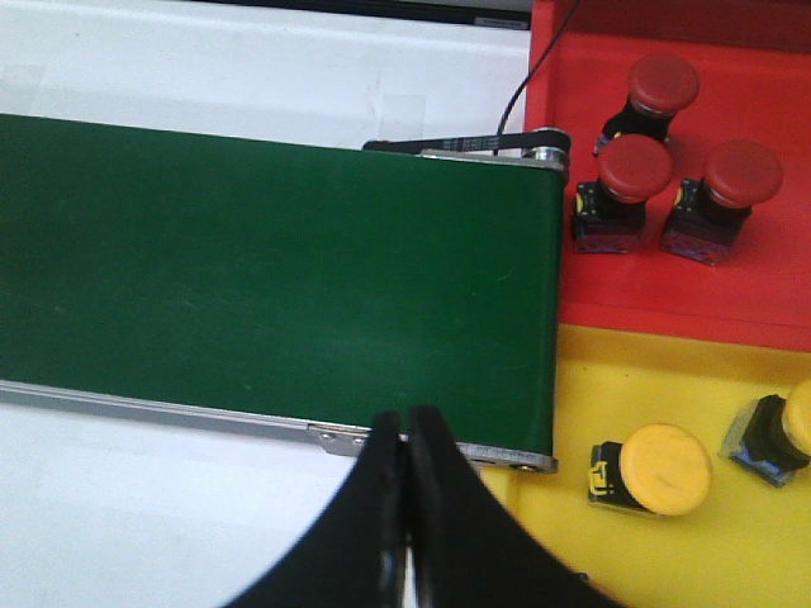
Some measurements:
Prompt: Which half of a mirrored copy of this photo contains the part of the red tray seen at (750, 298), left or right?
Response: left

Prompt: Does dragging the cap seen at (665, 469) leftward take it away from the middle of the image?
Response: no

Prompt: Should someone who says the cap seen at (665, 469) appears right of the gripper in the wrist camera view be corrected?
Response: no

